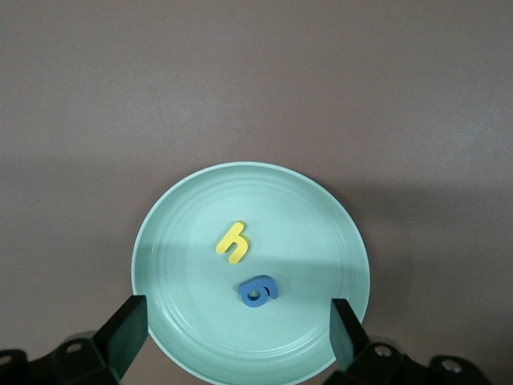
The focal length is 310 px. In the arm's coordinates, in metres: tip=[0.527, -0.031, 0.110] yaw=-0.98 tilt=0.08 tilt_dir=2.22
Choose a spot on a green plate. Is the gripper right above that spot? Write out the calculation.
Green plate: pixel (303, 237)
Going straight down, the gripper lands at: (257, 253)
Offset right in the picture: about 0.041 m
Offset up in the picture: about 0.016 m
Picture right, in the arm's axes = (cos(yaw), sin(yaw)) = (cos(-0.98), sin(-0.98)) = (0.557, -0.830)
Picture up, in the arm's axes = (-sin(yaw), cos(yaw)) = (0.830, 0.557)
Move = offset right * picture right + offset up * picture up = 0.041 * (0.557, -0.830) + 0.016 * (0.830, 0.557) = (0.036, -0.025) m
Target = tip + move = (0.527, -0.031) + (0.036, -0.025) = (0.563, -0.056) m
Length of the move = sqrt(0.036^2 + (-0.025)^2) = 0.044 m
Lined up (within 0.02 m)? 0.044 >= 0.02, so no
